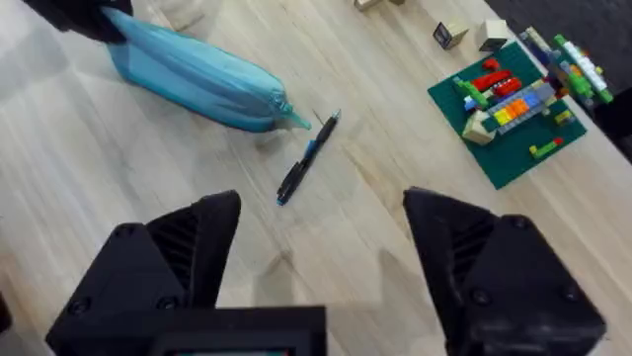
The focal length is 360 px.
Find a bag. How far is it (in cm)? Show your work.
Location: (174, 64)
Opposite edges: (125, 43), (310, 126)
Size in pixels = sqrt((310 - 125)^2 + (126 - 43)^2) = 203 px
Actual size ≈ 22.9 cm
Depth = focal length * actual size / size in pixels = 360 * 22.9 / 203 = 40.6 cm
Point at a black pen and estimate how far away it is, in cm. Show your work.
Location: (292, 179)
Opposite edges: (277, 203), (340, 109)
Size in pixels = sqrt((340 - 277)^2 + (203 - 109)^2) = 113 px
Actual size ≈ 14.8 cm
Depth = focal length * actual size / size in pixels = 360 * 14.8 / 113 = 47.2 cm
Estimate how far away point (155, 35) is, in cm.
38.1
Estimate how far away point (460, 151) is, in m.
0.473
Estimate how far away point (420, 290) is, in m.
0.424
